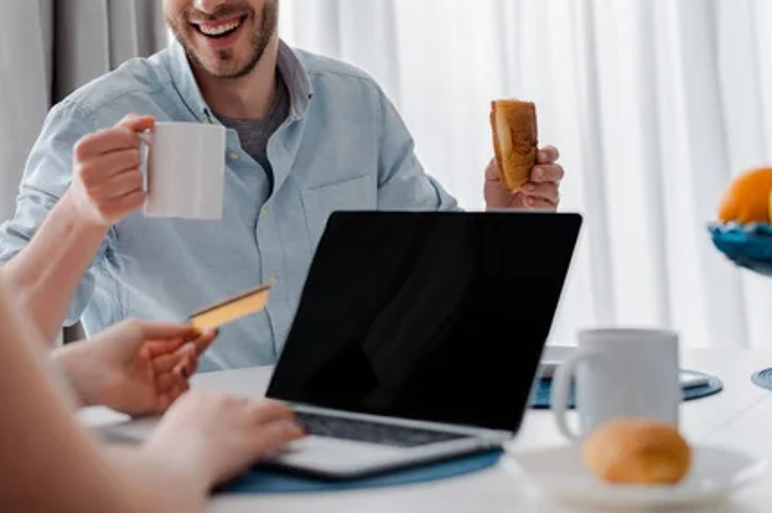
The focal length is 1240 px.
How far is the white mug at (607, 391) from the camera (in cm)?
108.0
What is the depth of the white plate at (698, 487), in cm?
91.5
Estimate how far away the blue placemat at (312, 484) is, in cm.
98.6
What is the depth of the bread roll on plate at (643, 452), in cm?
90.7
